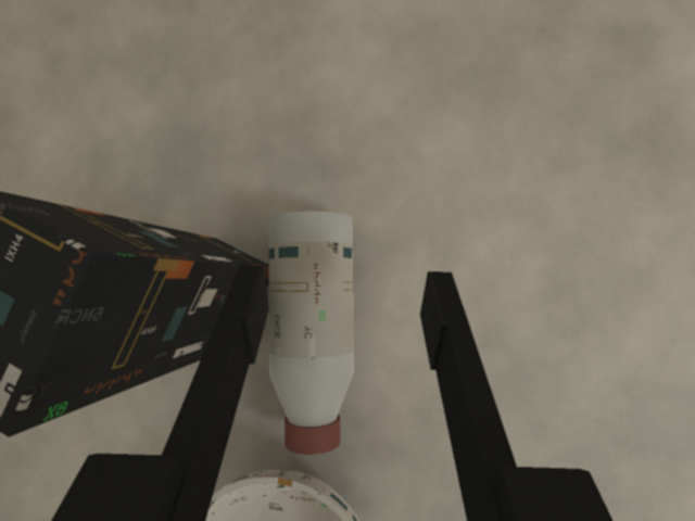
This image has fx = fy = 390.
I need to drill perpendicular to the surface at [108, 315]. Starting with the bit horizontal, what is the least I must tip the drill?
0 deg

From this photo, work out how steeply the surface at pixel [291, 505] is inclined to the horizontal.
0 deg

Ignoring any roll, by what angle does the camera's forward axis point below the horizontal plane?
81 deg

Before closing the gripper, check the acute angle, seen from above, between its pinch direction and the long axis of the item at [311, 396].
87 deg

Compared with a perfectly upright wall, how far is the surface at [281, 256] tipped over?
62 deg

